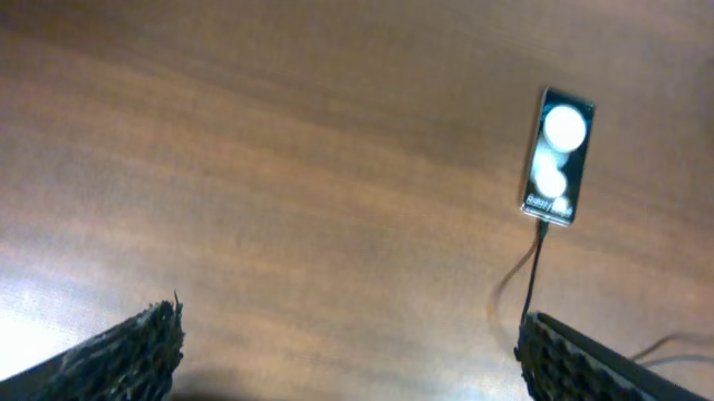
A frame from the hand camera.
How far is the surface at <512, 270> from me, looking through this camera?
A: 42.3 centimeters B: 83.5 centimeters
A
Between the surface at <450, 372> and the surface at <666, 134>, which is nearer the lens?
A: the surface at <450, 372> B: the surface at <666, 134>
A
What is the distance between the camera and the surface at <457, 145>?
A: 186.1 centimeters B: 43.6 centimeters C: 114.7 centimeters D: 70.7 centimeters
B
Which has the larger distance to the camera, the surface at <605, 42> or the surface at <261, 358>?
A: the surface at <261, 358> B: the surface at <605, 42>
B
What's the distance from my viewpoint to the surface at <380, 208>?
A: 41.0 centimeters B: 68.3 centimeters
A
